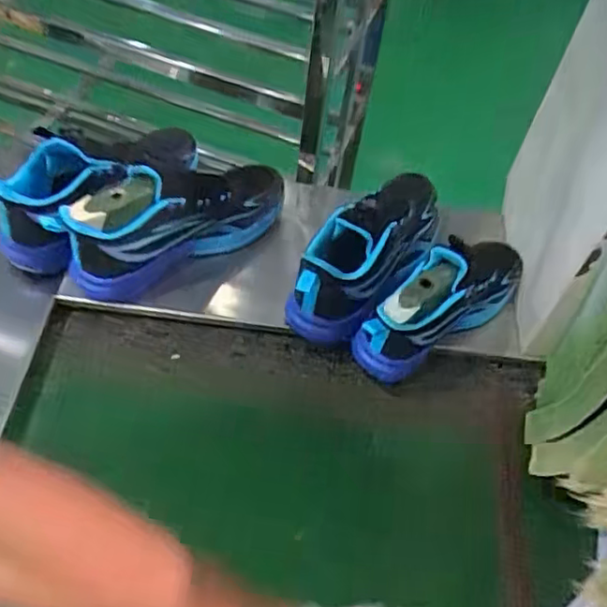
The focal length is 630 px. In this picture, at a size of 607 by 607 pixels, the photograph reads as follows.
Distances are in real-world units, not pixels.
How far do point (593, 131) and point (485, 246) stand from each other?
0.184 meters

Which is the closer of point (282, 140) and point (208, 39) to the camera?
point (208, 39)

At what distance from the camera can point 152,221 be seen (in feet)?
2.206

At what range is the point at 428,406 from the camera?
755mm

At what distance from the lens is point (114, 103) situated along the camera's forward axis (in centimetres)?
118.4

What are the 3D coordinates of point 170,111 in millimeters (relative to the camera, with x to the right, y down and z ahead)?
(-238, -346, 1140)

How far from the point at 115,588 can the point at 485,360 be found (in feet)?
1.688

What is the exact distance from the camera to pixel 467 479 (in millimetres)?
741

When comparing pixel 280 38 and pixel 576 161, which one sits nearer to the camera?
pixel 576 161

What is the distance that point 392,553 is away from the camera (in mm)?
739

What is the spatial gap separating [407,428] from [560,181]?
0.354 metres

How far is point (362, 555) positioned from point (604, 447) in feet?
1.102

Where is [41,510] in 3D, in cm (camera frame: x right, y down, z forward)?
(-13.2, 10.4, 32.0)

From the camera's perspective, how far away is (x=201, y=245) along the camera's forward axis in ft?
2.508

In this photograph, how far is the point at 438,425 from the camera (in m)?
0.753

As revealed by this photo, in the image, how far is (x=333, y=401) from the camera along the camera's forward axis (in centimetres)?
75.0

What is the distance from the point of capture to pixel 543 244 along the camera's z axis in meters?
0.807

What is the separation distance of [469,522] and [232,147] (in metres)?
0.754

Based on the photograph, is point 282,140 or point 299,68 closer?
point 299,68

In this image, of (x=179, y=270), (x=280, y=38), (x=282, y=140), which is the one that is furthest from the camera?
(x=282, y=140)

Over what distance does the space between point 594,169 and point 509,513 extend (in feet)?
1.333

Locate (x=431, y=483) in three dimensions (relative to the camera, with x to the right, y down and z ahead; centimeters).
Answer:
(15.1, 21.3, 74.7)

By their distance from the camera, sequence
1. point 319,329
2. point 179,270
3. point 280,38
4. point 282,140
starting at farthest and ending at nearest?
point 282,140 → point 280,38 → point 179,270 → point 319,329
